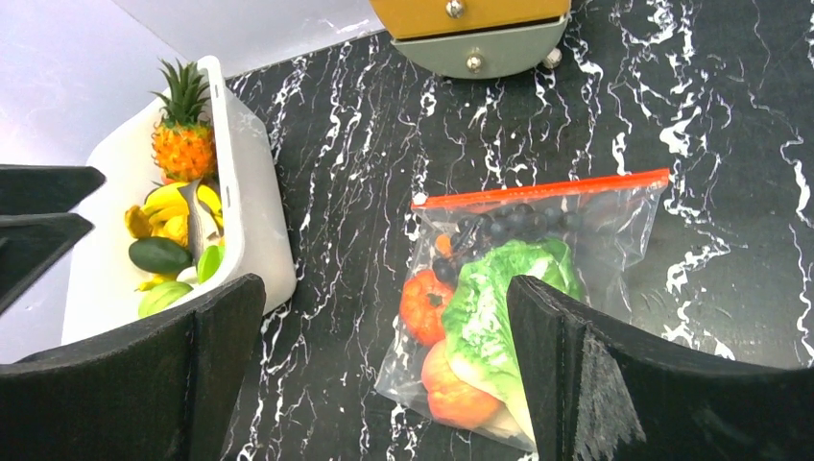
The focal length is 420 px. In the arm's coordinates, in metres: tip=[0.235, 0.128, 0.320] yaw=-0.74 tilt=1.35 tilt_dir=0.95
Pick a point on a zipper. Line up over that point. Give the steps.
Zipper: at (527, 194)
Going straight down, the gripper lands at: (549, 373)
Error right in the image ≈ 0.014 m, after correcting for the viewing angle (in raw pixels, the point is left of the landing spot)
Error up in the image ≈ 0.166 m
Image right, in the arm's axes = (cos(yaw), sin(yaw)) = (cos(-0.74), sin(-0.74)) = (0.738, -0.674)
Image up, in the arm's axes = (-sin(yaw), cos(yaw)) = (0.674, 0.738)
Move = error right · image right + error up · image up = 0.014 · (0.738, -0.674) + 0.166 · (0.674, 0.738) = (0.122, 0.113) m
New position = tip + move = (0.235, 0.128) + (0.122, 0.113) = (0.357, 0.241) m
Distance to move = √(0.122² + 0.113²) = 0.166 m
Already lined up (within 0.02 m)? 0.166 ≥ 0.02, so no
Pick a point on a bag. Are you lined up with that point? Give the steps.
Bag: at (561, 232)
Going straight down, the gripper lands at: (549, 373)
Error right in the image ≈ 0.040 m
Error up in the image ≈ 0.111 m
Image right, in the arm's axes = (cos(yaw), sin(yaw)) = (cos(-0.74), sin(-0.74)) = (0.738, -0.674)
Image up, in the arm's axes = (-sin(yaw), cos(yaw)) = (0.674, 0.738)
Move = error right · image right + error up · image up = 0.040 · (0.738, -0.674) + 0.111 · (0.674, 0.738) = (0.104, 0.055) m
New position = tip + move = (0.235, 0.128) + (0.104, 0.055) = (0.339, 0.183) m
Distance to move = √(0.104² + 0.055²) = 0.118 m
Lined up (within 0.02 m)? 0.118 ≥ 0.02, so no
